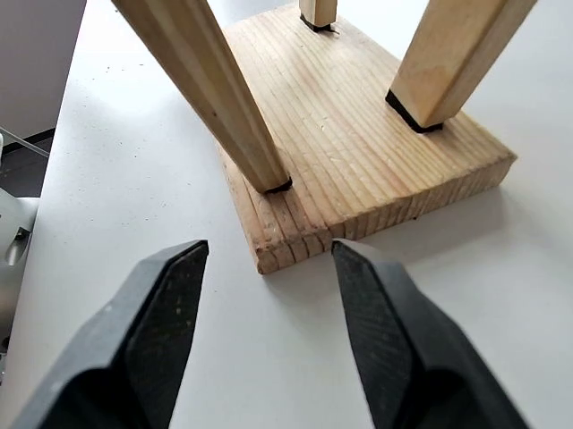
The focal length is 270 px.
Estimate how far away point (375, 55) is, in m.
0.194
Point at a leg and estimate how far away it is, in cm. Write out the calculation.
Position in the image: (226, 107)
Endpoints: (189, 102), (237, 66)
Size in the image = √((237 - 189)² + (102 - 66)²) = 60 px
True size ≈ 2.1 cm
Distance from the camera = focal length × true size / size in the image = 270 × 2.1 / 60 = 9.4 cm
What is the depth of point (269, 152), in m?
0.124
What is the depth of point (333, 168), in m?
0.145
